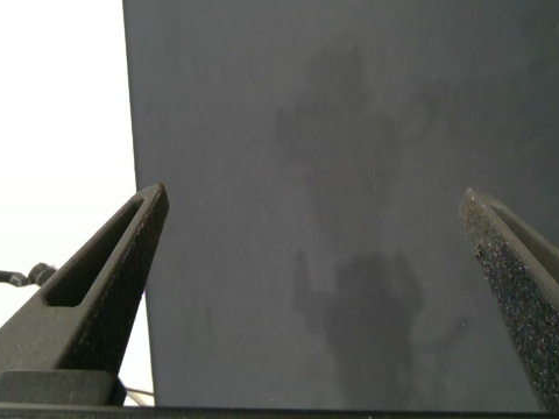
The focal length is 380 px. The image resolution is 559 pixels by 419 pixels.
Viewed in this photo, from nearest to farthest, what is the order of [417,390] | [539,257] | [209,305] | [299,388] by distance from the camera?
[539,257] → [417,390] → [299,388] → [209,305]

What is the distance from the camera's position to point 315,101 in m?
0.437

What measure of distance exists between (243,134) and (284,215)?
11.0cm

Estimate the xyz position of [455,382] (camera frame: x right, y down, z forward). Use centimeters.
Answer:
(18.0, 17.6, 38.0)

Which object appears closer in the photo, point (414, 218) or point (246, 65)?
point (414, 218)

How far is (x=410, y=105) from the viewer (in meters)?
0.414

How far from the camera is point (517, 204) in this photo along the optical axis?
384 millimetres

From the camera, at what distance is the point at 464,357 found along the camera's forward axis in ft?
1.249

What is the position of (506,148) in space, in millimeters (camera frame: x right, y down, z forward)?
(237, -64, 390)

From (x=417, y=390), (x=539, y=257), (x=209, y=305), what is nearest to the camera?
(x=539, y=257)

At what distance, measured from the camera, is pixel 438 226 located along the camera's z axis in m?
0.398

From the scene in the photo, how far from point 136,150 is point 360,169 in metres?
0.282

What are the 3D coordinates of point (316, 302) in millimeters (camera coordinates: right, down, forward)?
(41, 103, 419)

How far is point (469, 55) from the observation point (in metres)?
0.405

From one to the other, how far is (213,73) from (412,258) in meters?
0.321

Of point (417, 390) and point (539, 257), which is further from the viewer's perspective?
point (417, 390)

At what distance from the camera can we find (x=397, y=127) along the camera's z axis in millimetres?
415

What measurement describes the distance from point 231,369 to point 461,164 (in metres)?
0.341

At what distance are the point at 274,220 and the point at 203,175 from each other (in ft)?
0.344

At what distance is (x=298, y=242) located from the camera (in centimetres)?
42.9

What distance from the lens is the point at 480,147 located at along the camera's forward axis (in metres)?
0.395

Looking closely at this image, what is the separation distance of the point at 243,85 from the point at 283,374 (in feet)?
1.114

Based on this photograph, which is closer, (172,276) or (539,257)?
(539,257)
